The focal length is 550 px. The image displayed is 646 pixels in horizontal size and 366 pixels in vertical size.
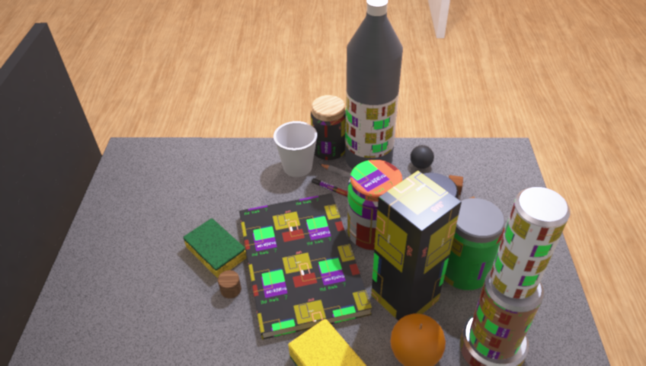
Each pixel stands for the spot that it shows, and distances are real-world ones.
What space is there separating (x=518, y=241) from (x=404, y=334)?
21.7cm

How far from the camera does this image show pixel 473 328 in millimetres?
703

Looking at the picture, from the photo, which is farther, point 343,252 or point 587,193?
point 587,193

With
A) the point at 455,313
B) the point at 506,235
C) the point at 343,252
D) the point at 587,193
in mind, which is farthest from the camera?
the point at 587,193

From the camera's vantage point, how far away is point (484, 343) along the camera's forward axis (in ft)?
2.259

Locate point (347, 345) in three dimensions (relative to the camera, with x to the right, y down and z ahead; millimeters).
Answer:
(32, 213, 723)

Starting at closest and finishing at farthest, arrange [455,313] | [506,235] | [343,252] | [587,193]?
1. [506,235]
2. [455,313]
3. [343,252]
4. [587,193]

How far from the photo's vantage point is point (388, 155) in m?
0.984

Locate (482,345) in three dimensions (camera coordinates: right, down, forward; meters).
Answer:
(0.201, 0.205, 0.695)

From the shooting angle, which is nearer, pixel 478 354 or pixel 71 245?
pixel 478 354

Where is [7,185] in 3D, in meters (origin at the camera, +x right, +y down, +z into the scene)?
(-0.465, 0.004, 0.812)

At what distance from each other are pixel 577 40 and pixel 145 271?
2.413 m

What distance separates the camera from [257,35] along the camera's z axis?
8.782ft

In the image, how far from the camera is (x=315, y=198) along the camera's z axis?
933mm

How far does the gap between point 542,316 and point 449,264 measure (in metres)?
0.148

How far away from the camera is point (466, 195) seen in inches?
37.57

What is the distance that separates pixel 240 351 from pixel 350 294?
172 mm

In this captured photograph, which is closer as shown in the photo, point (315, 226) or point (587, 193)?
point (315, 226)

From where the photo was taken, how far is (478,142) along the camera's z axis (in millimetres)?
1051

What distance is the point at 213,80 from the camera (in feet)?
7.940

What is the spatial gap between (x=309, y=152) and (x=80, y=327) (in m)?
0.446

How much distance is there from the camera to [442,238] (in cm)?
68.1

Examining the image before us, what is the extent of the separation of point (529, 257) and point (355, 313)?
0.966 feet
